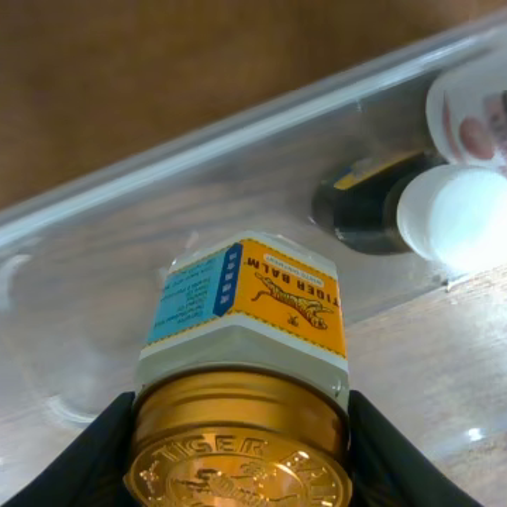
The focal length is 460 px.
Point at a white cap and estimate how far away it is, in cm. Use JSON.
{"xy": [461, 203], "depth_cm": 13.1}
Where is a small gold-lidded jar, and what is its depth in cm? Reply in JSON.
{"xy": [238, 444], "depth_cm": 6.8}
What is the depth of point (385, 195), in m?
0.156
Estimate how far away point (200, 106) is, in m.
0.231
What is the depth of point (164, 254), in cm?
24.2
